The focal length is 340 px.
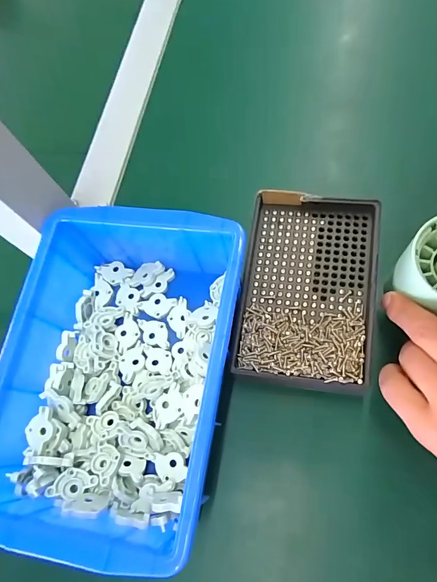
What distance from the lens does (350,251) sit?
0.826 feet

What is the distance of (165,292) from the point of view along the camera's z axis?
0.27 metres

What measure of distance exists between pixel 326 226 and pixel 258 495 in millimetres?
197

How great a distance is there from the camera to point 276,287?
25.0 centimetres

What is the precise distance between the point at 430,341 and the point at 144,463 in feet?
0.61

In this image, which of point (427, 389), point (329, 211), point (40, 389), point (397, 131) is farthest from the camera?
point (397, 131)

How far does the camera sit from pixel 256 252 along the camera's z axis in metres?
0.27

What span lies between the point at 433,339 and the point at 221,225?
140 millimetres

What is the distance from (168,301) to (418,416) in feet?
0.60

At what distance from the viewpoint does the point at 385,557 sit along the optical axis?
185 millimetres

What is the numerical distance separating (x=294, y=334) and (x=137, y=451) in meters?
0.13

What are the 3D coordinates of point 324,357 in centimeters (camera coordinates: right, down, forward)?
(6.8, 4.3, 21.3)

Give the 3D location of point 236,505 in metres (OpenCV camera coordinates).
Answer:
(0.011, 0.139, 0.202)

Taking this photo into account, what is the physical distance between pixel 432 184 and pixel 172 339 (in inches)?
18.46

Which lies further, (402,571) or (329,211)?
(329,211)

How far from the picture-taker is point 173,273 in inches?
10.81

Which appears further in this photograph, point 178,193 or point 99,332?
point 178,193

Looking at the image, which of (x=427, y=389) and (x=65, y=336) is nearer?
(x=427, y=389)

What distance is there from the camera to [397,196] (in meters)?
0.54

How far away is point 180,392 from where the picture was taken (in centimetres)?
22.2

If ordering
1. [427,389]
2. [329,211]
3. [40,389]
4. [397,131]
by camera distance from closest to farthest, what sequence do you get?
[427,389] → [40,389] → [329,211] → [397,131]

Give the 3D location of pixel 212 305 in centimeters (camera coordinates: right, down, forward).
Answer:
(-0.4, 1.2, 25.4)

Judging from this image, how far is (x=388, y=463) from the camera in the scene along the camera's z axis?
20.4 centimetres
